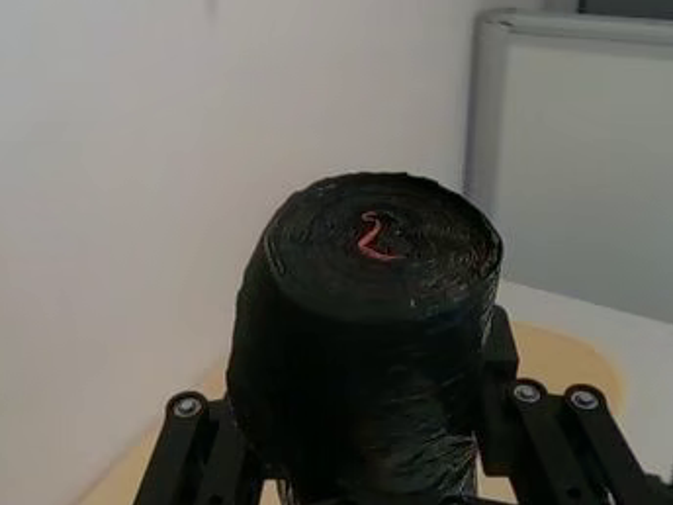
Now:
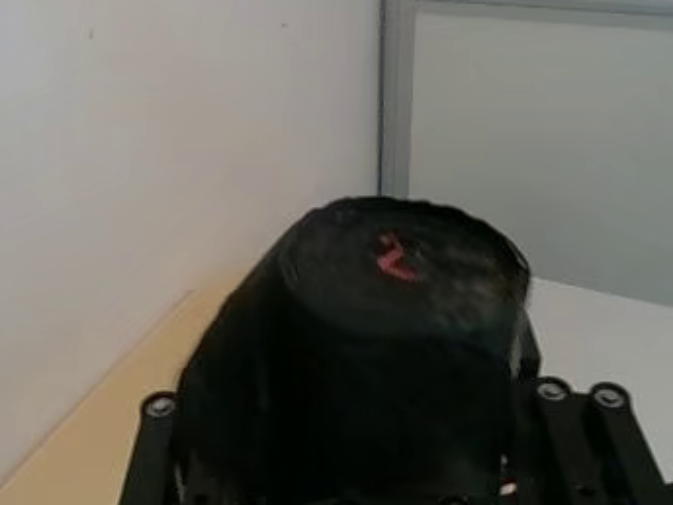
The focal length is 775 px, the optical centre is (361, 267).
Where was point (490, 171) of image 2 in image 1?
[576, 203]
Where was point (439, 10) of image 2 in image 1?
[532, 44]
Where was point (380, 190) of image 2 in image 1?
hidden
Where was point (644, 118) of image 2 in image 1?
out of view
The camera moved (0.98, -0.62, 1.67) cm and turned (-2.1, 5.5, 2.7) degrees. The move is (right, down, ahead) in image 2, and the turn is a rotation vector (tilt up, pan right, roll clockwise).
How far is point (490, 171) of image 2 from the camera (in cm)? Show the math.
In image 1: (576, 203)
Lens distortion: small
Without the rotation = (576, 203) rotated by (2.1, -5.5, -2.7) degrees = (495, 168)
Parallax in x = 495 − 490 = 5 px, too small to triangulate
Estimated depth ≈ 86.1 cm
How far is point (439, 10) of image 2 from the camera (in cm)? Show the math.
In image 1: (532, 44)
Lens distortion: small
Without the rotation = (532, 44) rotated by (2.1, -5.5, -2.7) degrees = (446, 11)
Parallax in x = 446 − 439 = 7 px, too small to triangulate
Estimated depth ≈ 79.1 cm
